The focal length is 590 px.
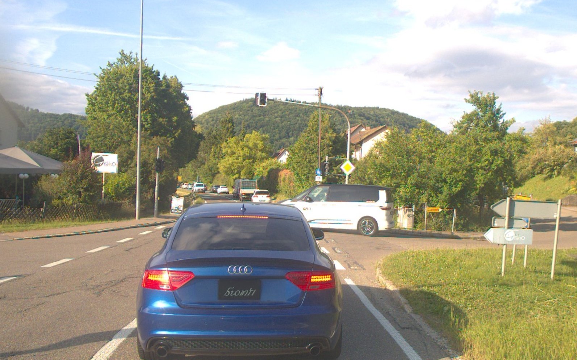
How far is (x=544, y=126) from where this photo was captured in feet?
259

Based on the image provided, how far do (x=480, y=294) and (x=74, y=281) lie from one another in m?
6.69

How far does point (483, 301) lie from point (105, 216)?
2528 centimetres

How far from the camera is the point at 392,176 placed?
1124 inches

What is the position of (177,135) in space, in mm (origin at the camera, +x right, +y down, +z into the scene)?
(-13151, -4951, 69438)

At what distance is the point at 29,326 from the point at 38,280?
13.0 feet

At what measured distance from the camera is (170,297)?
4.52 meters

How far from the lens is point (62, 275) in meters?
11.0

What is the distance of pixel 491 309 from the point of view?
25.0ft

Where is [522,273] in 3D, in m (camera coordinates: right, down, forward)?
(4.74, 1.81, 11.76)

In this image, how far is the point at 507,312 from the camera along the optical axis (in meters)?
7.25

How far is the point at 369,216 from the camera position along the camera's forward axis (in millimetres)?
22490

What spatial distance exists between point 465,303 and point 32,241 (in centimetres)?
1590

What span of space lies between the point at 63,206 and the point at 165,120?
4023 cm

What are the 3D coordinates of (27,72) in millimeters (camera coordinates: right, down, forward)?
(-19033, -7432, 43053)

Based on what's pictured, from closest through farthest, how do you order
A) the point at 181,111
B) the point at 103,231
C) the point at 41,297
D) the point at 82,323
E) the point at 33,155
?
the point at 82,323, the point at 41,297, the point at 103,231, the point at 33,155, the point at 181,111

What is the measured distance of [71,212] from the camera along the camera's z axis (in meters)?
27.4

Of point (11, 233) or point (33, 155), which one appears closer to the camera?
point (11, 233)

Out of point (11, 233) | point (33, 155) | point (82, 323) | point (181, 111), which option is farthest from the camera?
point (181, 111)

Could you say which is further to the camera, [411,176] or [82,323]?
[411,176]

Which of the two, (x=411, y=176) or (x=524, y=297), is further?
(x=411, y=176)

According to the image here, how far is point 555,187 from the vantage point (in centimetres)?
6061

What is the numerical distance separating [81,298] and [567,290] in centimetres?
828
